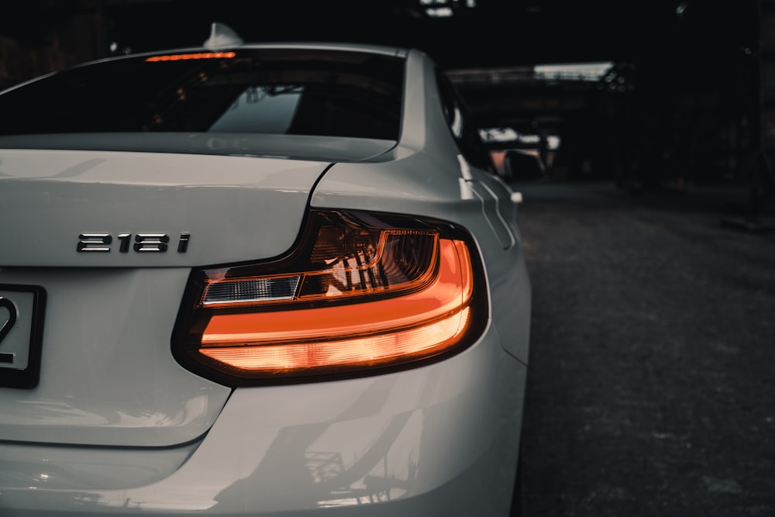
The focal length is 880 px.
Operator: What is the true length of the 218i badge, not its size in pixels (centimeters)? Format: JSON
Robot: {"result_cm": 13.0}
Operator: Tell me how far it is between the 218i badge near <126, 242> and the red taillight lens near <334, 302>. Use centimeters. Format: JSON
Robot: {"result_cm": 25.3}
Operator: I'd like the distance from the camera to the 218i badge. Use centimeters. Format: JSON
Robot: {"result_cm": 102.5}
